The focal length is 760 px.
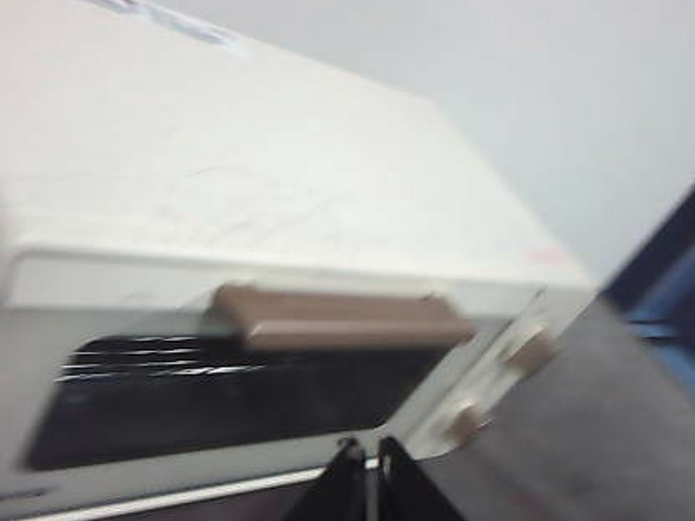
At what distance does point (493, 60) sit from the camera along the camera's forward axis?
1011mm

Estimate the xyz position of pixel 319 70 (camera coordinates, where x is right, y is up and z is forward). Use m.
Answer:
(-0.018, 0.124, 0.499)

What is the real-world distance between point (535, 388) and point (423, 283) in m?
0.46

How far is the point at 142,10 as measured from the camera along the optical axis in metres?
0.41

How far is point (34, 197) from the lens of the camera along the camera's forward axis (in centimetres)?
24.8

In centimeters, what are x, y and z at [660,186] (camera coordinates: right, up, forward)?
(61.4, 14.6, 147.5)

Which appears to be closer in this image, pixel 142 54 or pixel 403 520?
pixel 403 520

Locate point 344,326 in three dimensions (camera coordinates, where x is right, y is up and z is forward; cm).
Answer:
(-0.1, -2.7, 30.8)

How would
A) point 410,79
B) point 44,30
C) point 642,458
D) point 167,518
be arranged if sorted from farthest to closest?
1. point 410,79
2. point 642,458
3. point 167,518
4. point 44,30

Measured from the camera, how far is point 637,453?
2.572 feet

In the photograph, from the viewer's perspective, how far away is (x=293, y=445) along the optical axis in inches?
17.24

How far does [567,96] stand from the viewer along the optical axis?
1140mm

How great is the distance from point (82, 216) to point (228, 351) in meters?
0.10

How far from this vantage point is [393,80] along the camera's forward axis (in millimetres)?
954

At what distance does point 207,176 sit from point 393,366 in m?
0.16

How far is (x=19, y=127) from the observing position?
27.2cm

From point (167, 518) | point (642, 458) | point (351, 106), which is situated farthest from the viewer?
point (642, 458)

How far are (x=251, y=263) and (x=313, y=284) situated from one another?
0.04m

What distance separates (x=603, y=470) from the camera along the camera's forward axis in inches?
28.53

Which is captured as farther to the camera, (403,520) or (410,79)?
(410,79)

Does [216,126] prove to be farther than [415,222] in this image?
No

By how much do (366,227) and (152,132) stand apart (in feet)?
0.34

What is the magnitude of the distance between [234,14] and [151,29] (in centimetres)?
40.1
